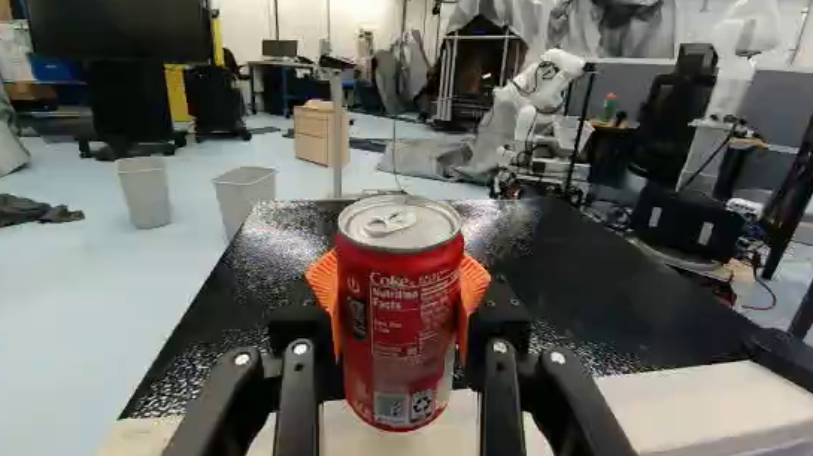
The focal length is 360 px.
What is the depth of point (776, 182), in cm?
232.5
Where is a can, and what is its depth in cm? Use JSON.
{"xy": [400, 246], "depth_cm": 13.6}
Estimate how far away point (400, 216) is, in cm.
15.5
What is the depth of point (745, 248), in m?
1.395
